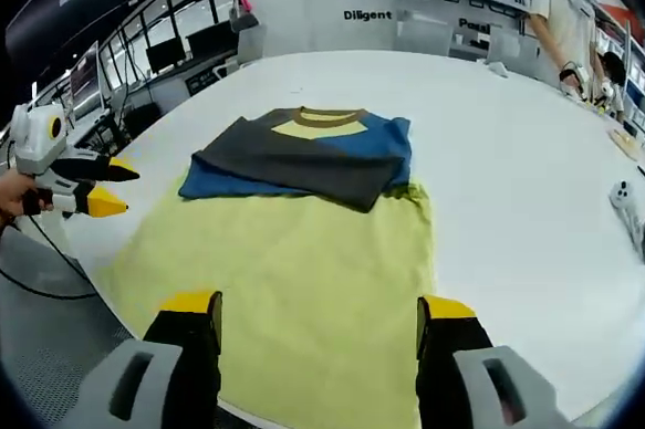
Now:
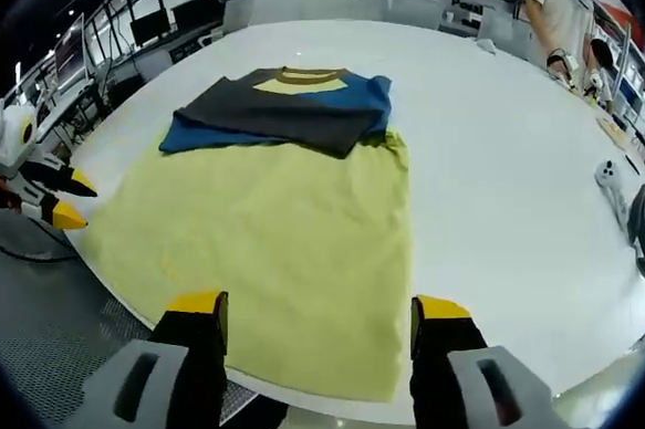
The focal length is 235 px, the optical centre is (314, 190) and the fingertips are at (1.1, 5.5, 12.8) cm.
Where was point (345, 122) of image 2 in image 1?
[368, 172]
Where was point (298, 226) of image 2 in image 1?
[323, 285]
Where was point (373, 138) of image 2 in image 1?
[396, 190]
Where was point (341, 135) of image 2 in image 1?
[364, 187]
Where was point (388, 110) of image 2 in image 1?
[409, 155]
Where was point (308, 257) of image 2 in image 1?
[333, 316]
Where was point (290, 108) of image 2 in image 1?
[311, 156]
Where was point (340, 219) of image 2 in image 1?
[364, 277]
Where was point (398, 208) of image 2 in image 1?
[422, 263]
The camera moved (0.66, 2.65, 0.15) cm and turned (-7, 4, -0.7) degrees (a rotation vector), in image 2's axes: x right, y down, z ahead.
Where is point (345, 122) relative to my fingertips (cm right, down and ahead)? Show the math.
In image 1: (368, 172)
Lens distortion: too large to triangulate
Depth by eye: about 26.1 cm
Right of the camera: about 3.6 cm
Down from the camera: about -7.9 cm
From the fingertips = (right, down, depth) - fingertips = (3.6, -7.9, 26.1) - (1.1, 5.5, 12.8) = (2.5, -13.4, 13.3) cm
Between the fingers? no
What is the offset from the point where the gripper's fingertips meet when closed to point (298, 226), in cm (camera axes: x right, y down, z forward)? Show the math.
In image 1: (323, 285)
Lens distortion: too large to triangulate
Depth by eye: about 18.9 cm
Right of the camera = (x - centre x) * depth / focal length = (298 - 314) * 18.9 / 235 = -1.3 cm
Down from the camera = (y - centre y) * depth / focal length = (226 - 190) * 18.9 / 235 = 2.9 cm
From the fingertips = (right, down, depth) - fingertips = (-1.3, 2.9, 18.9) - (1.1, 5.5, 12.8) = (-2.4, -2.6, 6.1) cm
Between the fingers? no
